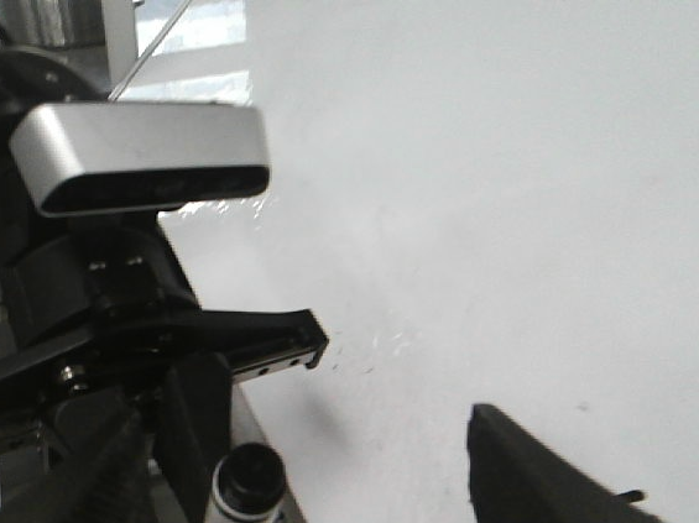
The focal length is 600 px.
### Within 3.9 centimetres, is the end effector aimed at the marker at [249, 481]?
Yes.

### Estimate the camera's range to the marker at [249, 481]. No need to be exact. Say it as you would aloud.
Twelve centimetres.

